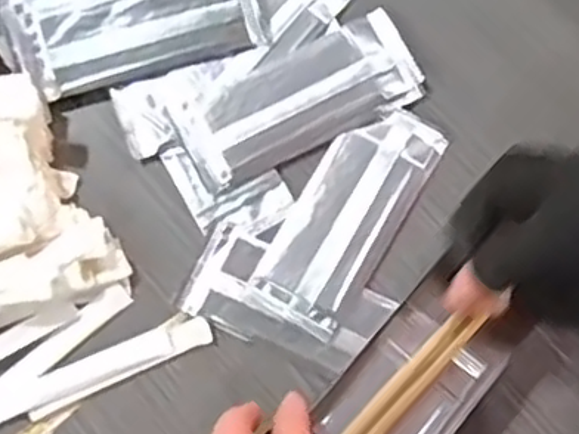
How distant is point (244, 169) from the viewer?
41.9 centimetres

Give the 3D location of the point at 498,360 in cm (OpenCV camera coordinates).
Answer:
(9.7, 6.7, 38.4)

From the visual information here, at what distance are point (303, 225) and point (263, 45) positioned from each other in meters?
0.100

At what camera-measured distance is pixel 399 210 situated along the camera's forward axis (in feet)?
1.378

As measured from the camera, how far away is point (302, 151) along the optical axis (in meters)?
0.424

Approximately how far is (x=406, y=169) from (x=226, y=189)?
0.299 ft

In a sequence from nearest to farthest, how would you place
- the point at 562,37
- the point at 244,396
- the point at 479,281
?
the point at 479,281 → the point at 244,396 → the point at 562,37

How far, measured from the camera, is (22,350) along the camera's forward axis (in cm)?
40.1

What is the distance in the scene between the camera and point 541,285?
34.3cm

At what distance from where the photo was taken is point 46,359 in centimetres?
39.9

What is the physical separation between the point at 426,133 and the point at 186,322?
15.4cm

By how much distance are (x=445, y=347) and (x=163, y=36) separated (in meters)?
0.212

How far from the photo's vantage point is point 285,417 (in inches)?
13.96

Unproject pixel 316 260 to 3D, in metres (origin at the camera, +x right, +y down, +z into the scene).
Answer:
(0.013, 0.021, 0.404)

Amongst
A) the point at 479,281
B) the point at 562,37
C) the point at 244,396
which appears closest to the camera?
the point at 479,281

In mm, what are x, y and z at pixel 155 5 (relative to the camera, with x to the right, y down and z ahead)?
(-69, -109, 432)

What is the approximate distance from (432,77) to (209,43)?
0.385 feet

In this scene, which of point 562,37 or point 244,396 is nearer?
point 244,396

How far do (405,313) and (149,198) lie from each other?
140 mm

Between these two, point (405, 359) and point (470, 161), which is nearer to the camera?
point (405, 359)

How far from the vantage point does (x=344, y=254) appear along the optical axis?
1.322 feet

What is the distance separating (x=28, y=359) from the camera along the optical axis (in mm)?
400

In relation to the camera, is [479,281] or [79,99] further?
[79,99]
